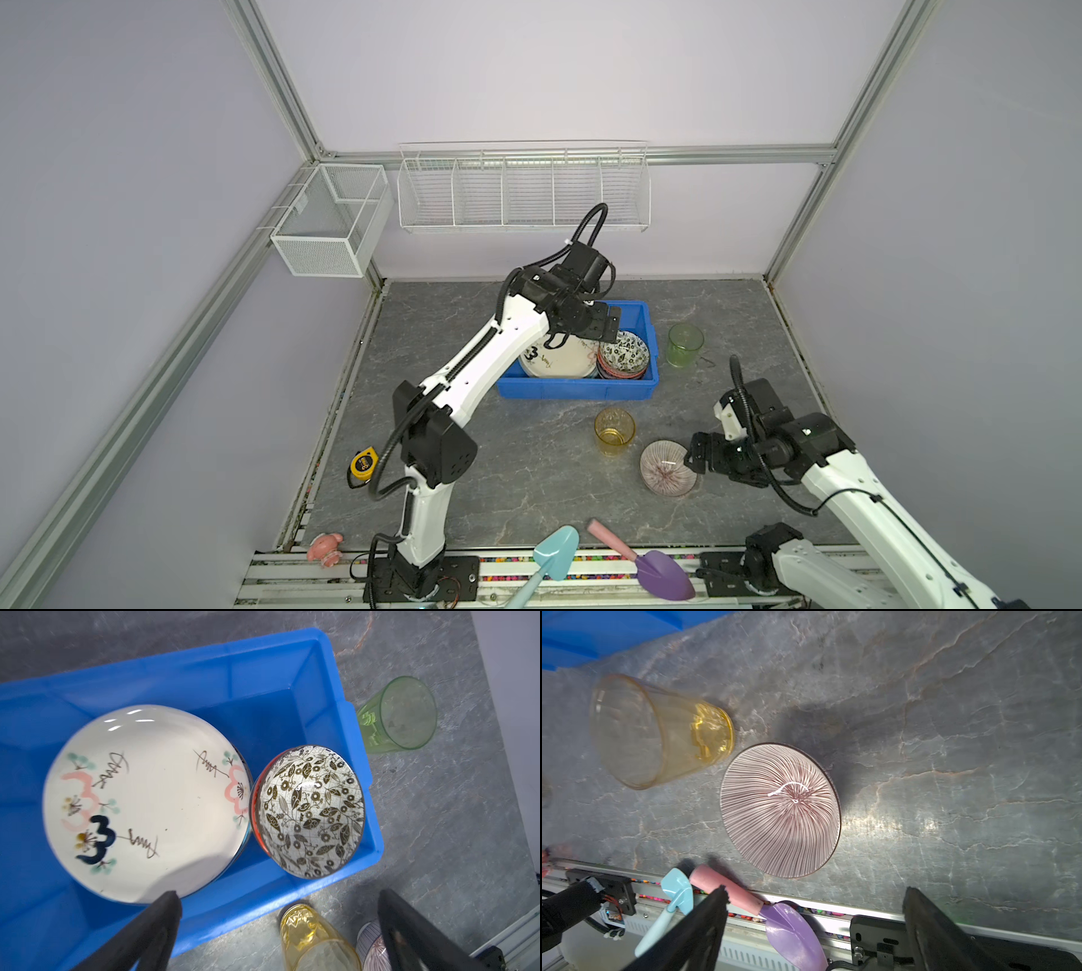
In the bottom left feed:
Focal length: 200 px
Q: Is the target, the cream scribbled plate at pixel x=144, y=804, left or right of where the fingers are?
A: Left.
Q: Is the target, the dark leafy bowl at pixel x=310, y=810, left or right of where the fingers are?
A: Right.
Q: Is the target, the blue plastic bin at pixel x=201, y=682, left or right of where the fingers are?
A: Left.
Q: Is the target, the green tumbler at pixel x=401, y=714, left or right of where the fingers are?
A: Right.
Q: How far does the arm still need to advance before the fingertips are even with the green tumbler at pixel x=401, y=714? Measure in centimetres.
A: 19.0 centimetres forward.
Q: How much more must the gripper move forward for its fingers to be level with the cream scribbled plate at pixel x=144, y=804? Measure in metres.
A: About 0.139 metres along the axis.
